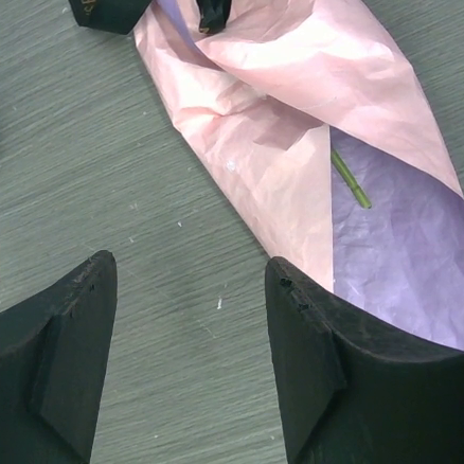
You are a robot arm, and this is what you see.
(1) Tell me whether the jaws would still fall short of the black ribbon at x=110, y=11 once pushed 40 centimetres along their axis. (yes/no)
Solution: No
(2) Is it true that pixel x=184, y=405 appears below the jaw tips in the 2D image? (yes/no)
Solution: Yes
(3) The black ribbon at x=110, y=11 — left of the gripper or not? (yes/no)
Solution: Yes
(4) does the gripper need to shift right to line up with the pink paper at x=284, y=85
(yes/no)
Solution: Yes
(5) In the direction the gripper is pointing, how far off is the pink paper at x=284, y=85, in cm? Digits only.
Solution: 11.8
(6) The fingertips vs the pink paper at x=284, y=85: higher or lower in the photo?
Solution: Lower
